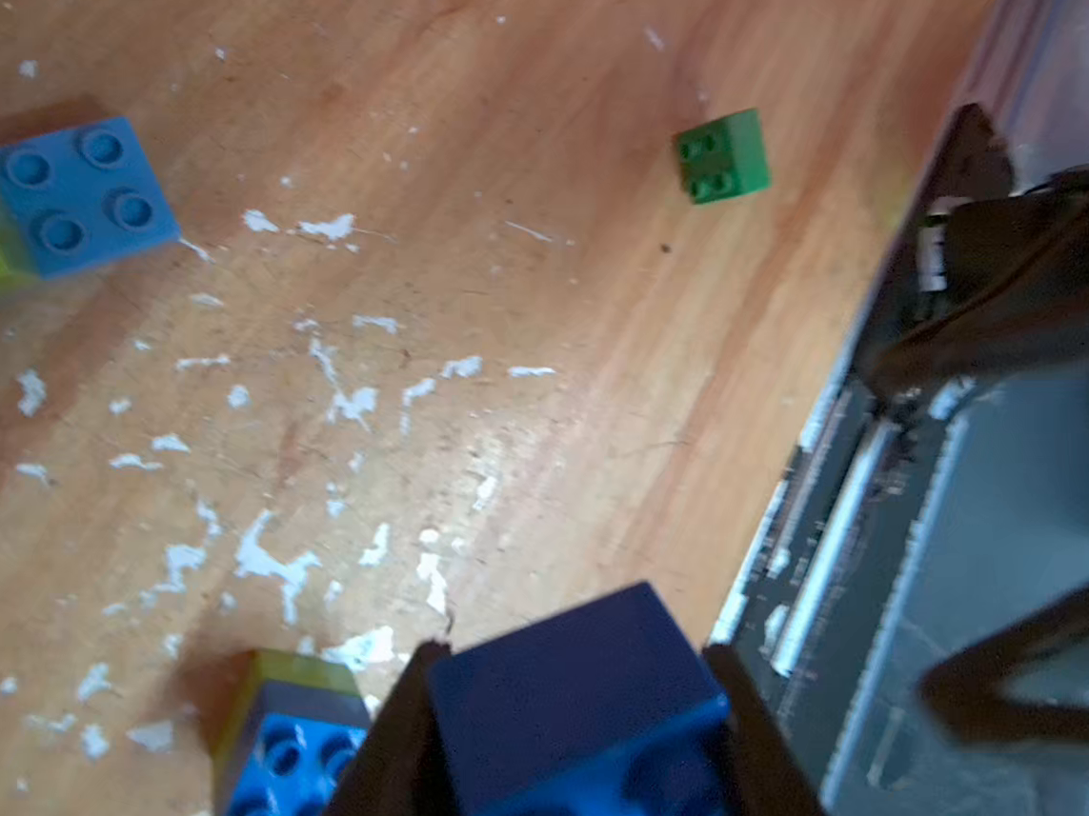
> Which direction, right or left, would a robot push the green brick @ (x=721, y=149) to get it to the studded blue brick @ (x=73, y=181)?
left
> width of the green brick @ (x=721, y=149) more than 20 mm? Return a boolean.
true
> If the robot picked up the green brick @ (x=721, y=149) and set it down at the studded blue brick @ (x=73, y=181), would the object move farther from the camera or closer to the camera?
closer
